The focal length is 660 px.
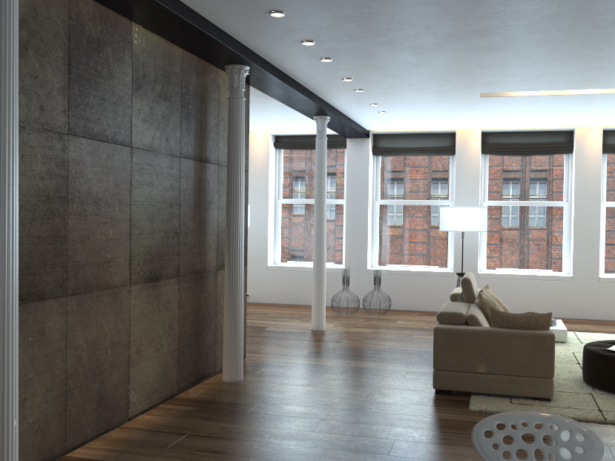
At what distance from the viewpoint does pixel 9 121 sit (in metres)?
3.24

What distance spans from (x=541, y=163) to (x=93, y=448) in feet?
28.2

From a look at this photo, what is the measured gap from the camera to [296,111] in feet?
30.0

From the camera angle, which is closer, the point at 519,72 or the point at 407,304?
the point at 519,72

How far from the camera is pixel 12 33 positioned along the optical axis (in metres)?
3.25

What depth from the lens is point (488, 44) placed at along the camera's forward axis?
546cm

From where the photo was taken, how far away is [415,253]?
36.8ft

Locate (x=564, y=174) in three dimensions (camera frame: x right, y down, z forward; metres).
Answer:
(4.17, -0.91, 10.54)

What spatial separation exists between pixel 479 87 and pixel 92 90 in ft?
14.5

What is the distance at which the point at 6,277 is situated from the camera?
10.6 feet

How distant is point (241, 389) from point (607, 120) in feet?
22.1

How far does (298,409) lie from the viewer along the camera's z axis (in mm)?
5190

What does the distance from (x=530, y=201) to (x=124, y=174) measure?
7758 mm

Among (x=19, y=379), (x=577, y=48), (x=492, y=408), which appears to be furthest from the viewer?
(x=577, y=48)

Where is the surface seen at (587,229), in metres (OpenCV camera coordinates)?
(4.36, -0.02, 10.11)

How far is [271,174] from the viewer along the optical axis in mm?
11738

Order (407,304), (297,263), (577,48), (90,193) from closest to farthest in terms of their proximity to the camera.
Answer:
(90,193)
(577,48)
(407,304)
(297,263)

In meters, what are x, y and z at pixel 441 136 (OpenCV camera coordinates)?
(2.27, -1.58, 11.02)

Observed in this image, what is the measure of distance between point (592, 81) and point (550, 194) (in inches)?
161

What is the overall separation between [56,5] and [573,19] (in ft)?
11.6

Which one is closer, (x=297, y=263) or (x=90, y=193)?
(x=90, y=193)

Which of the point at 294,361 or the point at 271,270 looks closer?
the point at 294,361

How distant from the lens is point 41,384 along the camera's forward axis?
3943mm
